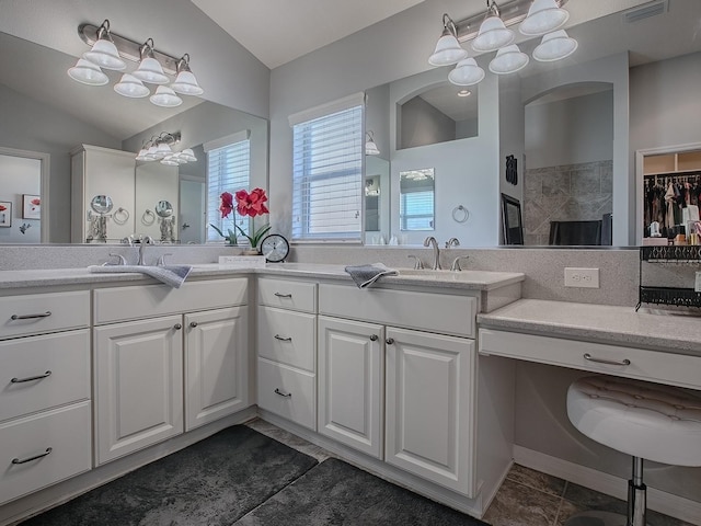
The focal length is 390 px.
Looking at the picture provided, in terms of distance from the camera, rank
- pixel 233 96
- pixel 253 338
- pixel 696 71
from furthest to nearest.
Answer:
pixel 233 96
pixel 253 338
pixel 696 71

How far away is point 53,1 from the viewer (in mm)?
2062

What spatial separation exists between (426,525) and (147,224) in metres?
2.20

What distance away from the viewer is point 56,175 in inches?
82.0

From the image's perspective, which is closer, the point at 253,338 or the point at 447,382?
the point at 447,382

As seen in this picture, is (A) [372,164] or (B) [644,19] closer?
(B) [644,19]

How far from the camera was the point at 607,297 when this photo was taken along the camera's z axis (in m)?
1.70

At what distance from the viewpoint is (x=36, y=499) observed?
1584mm

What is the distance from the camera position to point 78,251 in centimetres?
216

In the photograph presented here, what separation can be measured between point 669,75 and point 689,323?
1010 millimetres

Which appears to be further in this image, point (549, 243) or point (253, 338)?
point (253, 338)

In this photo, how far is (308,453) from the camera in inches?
80.1

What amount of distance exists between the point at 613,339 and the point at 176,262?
2.42 meters

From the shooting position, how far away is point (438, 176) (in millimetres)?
2219

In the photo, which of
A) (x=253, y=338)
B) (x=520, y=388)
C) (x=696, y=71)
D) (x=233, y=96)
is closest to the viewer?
(x=696, y=71)

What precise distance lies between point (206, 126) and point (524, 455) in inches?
109

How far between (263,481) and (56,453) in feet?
2.78

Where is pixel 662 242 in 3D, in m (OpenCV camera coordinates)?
(1.23, -0.08, 1.56)

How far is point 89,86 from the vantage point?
86.7 inches

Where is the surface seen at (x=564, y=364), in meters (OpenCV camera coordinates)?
(0.70, 0.33, 1.29)

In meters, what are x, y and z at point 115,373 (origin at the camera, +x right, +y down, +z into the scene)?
(-1.05, 0.49, 1.77)

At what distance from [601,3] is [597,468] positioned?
2.05 m

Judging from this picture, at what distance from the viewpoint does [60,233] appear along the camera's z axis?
2.09 m
